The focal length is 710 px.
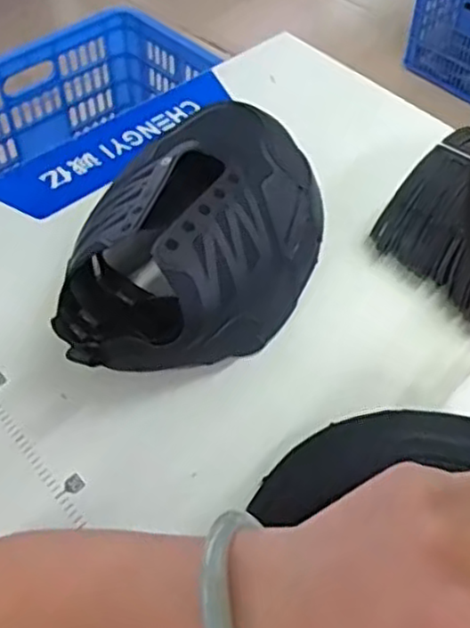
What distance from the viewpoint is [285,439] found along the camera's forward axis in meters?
0.480

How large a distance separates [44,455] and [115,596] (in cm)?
19.8

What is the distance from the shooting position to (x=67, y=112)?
1174mm

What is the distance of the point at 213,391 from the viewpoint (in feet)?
1.640

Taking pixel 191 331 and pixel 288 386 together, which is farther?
pixel 288 386

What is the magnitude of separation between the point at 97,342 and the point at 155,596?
18.1 cm

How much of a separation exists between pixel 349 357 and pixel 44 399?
218mm

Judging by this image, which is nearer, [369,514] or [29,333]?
[369,514]

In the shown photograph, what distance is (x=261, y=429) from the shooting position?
483 mm

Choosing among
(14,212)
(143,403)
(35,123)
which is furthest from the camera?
(35,123)

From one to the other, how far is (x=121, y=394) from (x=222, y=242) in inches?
4.92

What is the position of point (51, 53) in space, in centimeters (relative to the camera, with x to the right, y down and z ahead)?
(-29.1, -41.1, 107.2)

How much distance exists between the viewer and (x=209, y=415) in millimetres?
490

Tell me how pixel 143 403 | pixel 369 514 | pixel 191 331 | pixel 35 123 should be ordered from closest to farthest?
1. pixel 369 514
2. pixel 191 331
3. pixel 143 403
4. pixel 35 123

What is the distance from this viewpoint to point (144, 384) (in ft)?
1.631

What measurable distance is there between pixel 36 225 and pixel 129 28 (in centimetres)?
67.3

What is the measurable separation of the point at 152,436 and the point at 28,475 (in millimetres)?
82

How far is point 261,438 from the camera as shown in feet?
1.576

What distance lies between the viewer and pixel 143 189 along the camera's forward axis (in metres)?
0.506

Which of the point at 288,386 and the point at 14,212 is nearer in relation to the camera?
the point at 288,386

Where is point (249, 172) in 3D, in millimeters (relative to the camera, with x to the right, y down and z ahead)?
(11, -103, 505)

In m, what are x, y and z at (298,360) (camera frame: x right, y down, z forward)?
(0.046, 0.032, 0.521)

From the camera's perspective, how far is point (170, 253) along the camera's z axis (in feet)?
1.489
